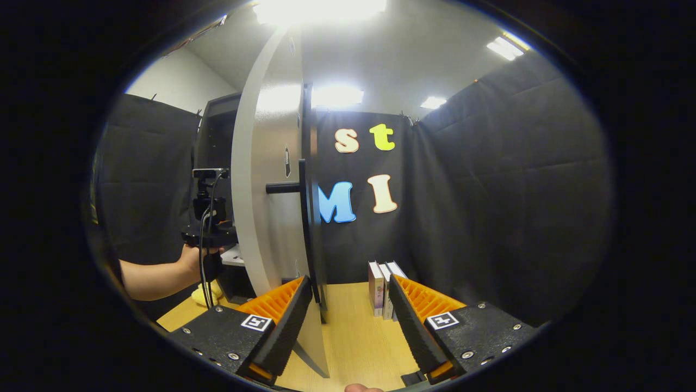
Input: How far away does point [345, 267] sit from the point where this was shot? I need it in metres. No need to be exact. Reply in plain English.
Output: 0.9 m.
Input: How far away does point [325, 108] sit from the point where this was shot? I need it in metres. No need to be exact. Reply in plain English.
Output: 1.6 m.
Input: How far away does point [420, 159] sit from the point where this was shot? I need it in metres. No need to be exact. Reply in plain English.
Output: 1.2 m.
Input: How far away does point [320, 168] sit from the point where this was shot? I need it in metres. No need to be exact. Reply in plain English.
Output: 1.2 m.
Input: How far away does point [455, 133] sit from the point where this was shot? I need it in metres. No need to be exact. Reply in plain English.
Output: 0.9 m.
Input: How far away does point [399, 123] sit from the point where this was shot? I need it in metres. No need to be exact. Reply in plain English.
Output: 1.5 m.
Input: Please determine how far apart point [325, 108] and point [345, 267] are. I need it in metres. No need to be exact. Reply in plain English.
Output: About 1.6 m apart.
